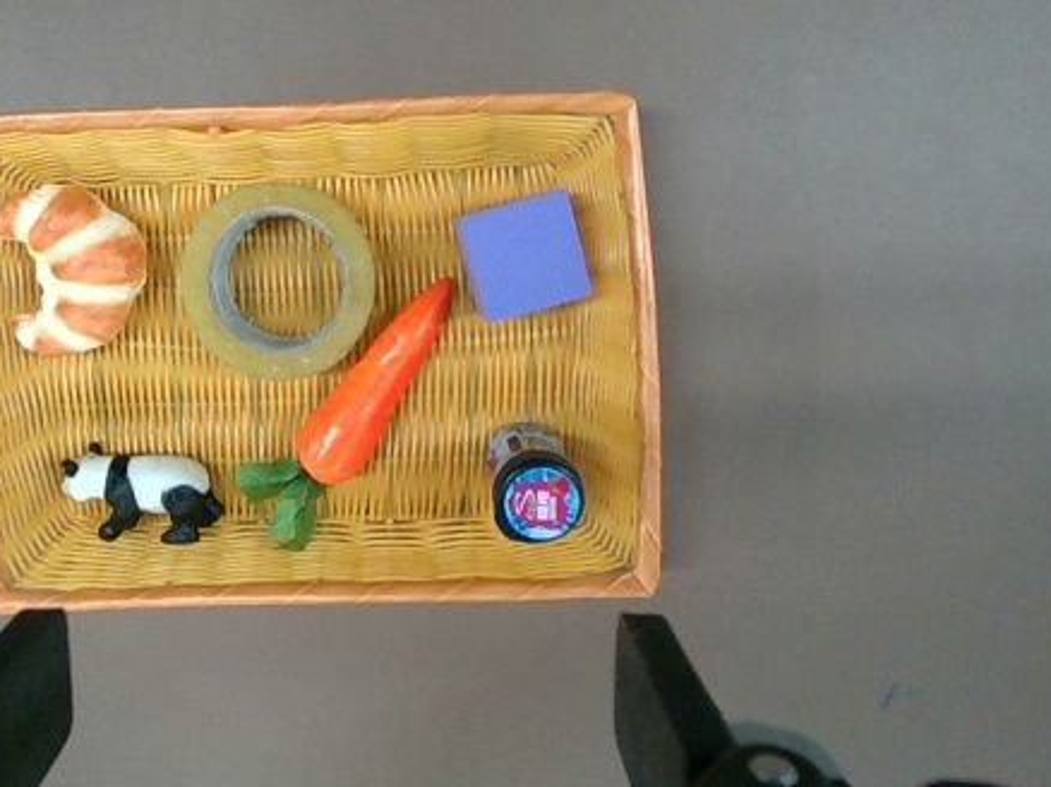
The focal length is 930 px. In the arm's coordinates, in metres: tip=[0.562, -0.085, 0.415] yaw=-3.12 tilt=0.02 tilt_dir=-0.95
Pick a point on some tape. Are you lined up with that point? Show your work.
Tape: at (274, 356)
Where the gripper would land: (394, 379)
Gap right in the picture ~ -0.067 m
Gap up in the picture ~ 0.016 m
Picture right, in the arm's axes = (cos(yaw), sin(yaw)) = (cos(-3.12), sin(-3.12)) = (-1.000, -0.022)
Picture up, in the arm's axes = (-sin(yaw), cos(yaw)) = (0.022, -1.000)
Move = gap right * picture right + gap up * picture up = -0.067 * (-1.000, -0.022) + 0.016 * (0.022, -1.000) = (0.067, -0.015) m
Target = tip + move = (0.562, -0.085) + (0.067, -0.015) = (0.629, -0.100) m
Length of the move = sqrt(0.067**2 + (-0.015)**2) = 0.069 m
Lined up (within 0.02 m)? 0.069 >= 0.02, so no
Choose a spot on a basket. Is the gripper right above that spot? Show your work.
Basket: at (406, 533)
Where the gripper would land: (394, 379)
Gap right in the picture ~ 0.005 m
Gap up in the picture ~ -0.099 m
Picture right, in the arm's axes = (cos(yaw), sin(yaw)) = (cos(-3.12), sin(-3.12)) = (-1.000, -0.022)
Picture up, in the arm's axes = (-sin(yaw), cos(yaw)) = (0.022, -1.000)
Move = gap right * picture right + gap up * picture up = 0.005 * (-1.000, -0.022) + (-0.099) * (0.022, -1.000) = (-0.007, 0.099) m
Target = tip + move = (0.562, -0.085) + (-0.007, 0.099) = (0.555, 0.014) m
Length of the move = sqrt((-0.007)**2 + 0.099**2) = 0.099 m
Lined up (within 0.02 m)? 0.099 >= 0.02, so no
